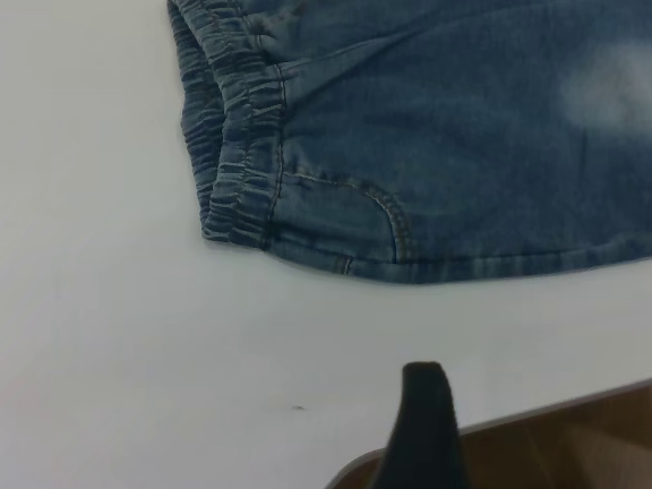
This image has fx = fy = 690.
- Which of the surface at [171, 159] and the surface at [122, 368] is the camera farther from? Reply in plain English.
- For the surface at [171, 159] versus the surface at [122, 368], the deeper object is the surface at [171, 159].
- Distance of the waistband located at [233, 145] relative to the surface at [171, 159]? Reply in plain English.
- The direct distance between the surface at [171, 159] and the waistband located at [233, 145] works out to 5.6 cm.
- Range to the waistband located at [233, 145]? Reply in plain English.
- From the lens, the waistband located at [233, 145] is about 44.8 cm away.
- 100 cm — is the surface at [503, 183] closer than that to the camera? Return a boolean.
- True
